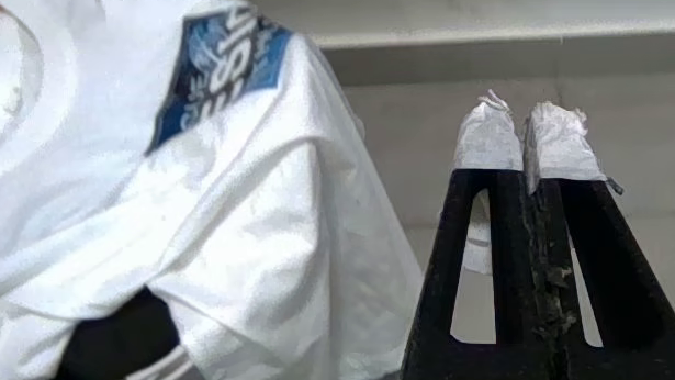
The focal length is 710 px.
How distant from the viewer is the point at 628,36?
2.846 ft

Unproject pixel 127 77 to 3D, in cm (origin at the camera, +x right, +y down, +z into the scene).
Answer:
(-15.6, -8.7, 57.2)

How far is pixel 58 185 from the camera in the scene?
0.53 m

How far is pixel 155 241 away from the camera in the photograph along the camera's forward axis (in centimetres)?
46.0

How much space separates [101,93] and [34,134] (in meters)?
0.05

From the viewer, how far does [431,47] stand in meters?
0.91

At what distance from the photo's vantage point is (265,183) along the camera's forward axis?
43.5cm

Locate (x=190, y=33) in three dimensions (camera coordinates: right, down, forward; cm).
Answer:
(-11.2, -12.4, 57.9)

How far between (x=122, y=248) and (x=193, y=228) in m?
0.05

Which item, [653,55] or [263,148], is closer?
[263,148]

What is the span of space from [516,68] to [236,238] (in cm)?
59.7

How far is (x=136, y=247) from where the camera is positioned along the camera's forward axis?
0.46 m

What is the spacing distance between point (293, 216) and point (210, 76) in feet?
0.50

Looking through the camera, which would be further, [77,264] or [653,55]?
[653,55]

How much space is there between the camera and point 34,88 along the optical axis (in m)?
0.59

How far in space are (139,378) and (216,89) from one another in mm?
197

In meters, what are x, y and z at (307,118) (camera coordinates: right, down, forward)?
(-0.016, -0.043, 0.422)

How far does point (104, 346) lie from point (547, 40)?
2.141ft

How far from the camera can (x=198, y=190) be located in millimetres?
455

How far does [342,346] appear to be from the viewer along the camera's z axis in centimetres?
61.2
